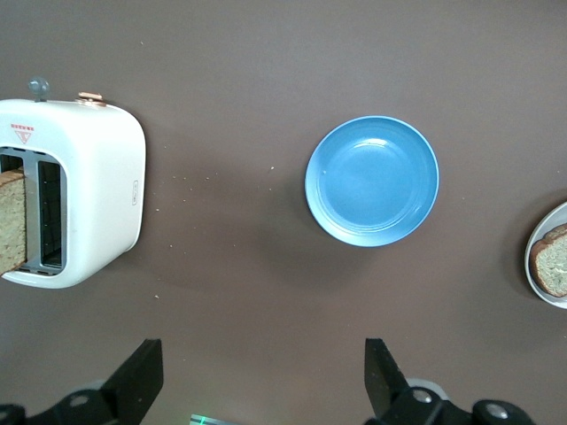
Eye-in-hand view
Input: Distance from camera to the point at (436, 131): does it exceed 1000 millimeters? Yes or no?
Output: no
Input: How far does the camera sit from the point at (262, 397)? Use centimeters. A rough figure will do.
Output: 65 centimeters
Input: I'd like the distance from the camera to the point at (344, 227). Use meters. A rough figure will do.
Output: 0.54 meters
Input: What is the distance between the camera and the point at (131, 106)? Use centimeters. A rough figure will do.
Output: 52 centimeters
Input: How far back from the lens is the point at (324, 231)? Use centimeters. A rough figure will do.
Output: 54 centimeters
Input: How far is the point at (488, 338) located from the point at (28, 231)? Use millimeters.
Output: 722 millimeters
